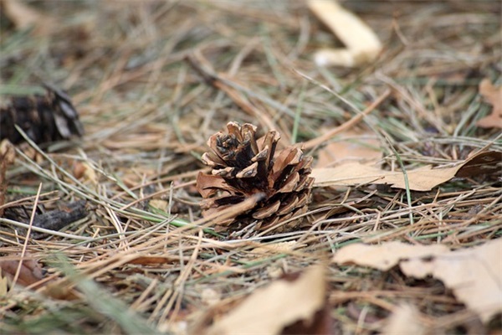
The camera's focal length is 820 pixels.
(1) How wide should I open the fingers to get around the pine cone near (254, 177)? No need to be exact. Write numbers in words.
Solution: Five centimetres.
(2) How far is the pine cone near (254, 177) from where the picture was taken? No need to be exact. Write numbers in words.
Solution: Thirty-four centimetres.
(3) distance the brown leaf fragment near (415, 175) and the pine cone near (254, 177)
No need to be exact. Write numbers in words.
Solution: Seven centimetres.
